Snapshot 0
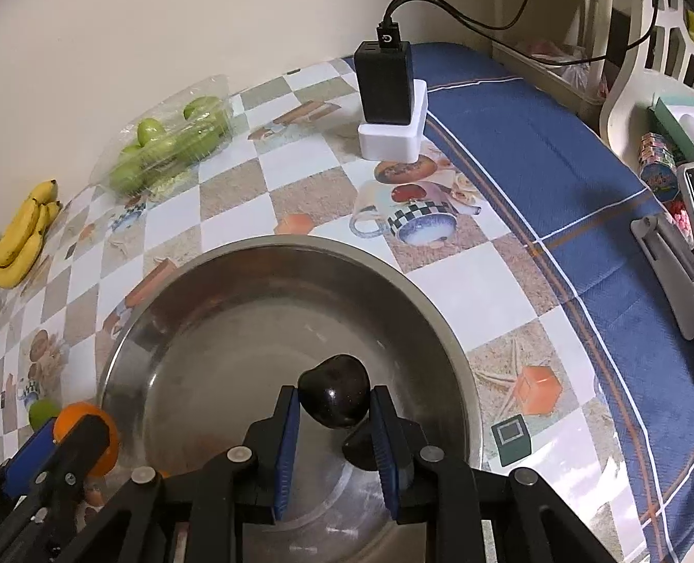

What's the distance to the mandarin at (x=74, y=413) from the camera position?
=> Approximately 10.1 centimetres.
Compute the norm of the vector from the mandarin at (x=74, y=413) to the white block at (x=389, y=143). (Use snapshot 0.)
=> Approximately 27.9 centimetres.
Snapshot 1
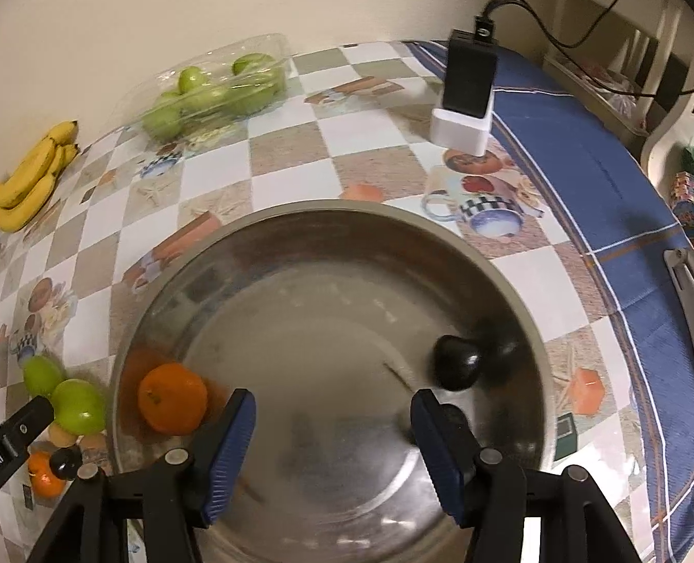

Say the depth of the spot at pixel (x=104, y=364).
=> Approximately 17.8 centimetres.
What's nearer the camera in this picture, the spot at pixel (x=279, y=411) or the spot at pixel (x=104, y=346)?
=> The spot at pixel (x=279, y=411).
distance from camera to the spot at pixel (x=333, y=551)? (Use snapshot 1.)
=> Approximately 11.9 centimetres.
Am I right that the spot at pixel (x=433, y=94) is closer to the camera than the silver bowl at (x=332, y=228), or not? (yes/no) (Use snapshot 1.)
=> No.
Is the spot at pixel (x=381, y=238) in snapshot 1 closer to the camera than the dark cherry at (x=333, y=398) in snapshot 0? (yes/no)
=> No.
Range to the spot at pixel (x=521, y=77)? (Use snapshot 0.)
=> Approximately 32.0 centimetres.
